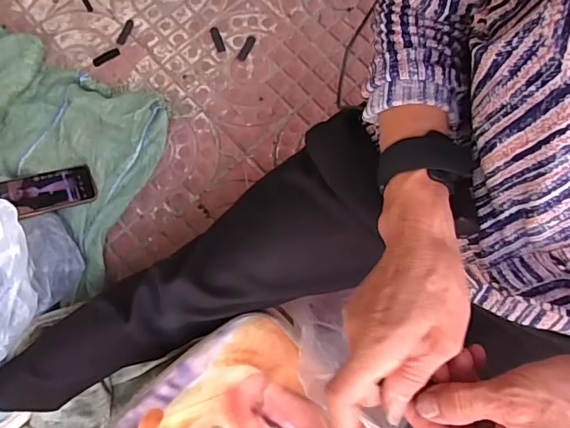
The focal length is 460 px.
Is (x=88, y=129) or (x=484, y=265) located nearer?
(x=484, y=265)

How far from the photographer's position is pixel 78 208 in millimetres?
810

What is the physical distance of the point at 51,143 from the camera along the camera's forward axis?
0.842 metres

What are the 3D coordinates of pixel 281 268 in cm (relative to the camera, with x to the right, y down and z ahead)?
(-0.5, 5.9, 52.0)

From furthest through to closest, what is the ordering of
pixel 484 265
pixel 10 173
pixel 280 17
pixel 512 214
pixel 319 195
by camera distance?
pixel 280 17 → pixel 10 173 → pixel 319 195 → pixel 484 265 → pixel 512 214

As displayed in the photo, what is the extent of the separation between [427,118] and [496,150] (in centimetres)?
5.6

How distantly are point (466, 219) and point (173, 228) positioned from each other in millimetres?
601

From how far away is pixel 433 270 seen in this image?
271mm

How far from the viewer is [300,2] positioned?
0.910 meters

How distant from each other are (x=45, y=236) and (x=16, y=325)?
5.73 inches

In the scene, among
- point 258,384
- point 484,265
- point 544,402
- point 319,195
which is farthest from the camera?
point 258,384

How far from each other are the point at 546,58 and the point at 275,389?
0.457 metres

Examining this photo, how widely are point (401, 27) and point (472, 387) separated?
236 millimetres

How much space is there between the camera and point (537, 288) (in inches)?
13.19

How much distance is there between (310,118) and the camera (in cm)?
86.2

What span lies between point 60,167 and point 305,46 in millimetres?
521

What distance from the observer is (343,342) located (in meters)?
0.729

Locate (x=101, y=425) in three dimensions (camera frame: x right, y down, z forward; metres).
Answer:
(-0.285, 0.324, 0.742)

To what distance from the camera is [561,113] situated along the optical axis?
0.676 ft

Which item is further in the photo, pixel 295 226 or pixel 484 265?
pixel 295 226

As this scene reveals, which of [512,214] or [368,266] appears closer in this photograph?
[512,214]

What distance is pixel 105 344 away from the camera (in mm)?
615

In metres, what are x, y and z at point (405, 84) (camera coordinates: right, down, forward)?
(0.083, -0.090, 0.310)
